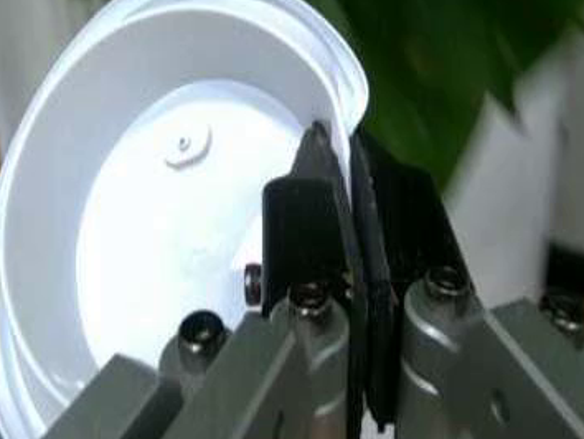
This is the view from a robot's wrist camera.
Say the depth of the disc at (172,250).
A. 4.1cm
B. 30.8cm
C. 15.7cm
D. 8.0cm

C. 15.7cm

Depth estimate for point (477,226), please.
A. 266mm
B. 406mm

B. 406mm

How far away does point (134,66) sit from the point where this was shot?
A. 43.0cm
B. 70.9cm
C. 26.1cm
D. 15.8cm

D. 15.8cm

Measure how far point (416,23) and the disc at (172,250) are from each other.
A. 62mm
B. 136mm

B. 136mm

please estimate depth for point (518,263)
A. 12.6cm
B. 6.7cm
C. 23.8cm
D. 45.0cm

D. 45.0cm

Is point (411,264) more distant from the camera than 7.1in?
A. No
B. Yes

A. No

